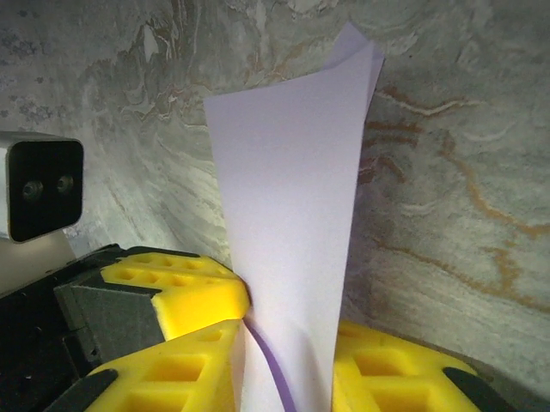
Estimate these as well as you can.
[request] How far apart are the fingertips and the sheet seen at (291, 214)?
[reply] Around 3.5 centimetres
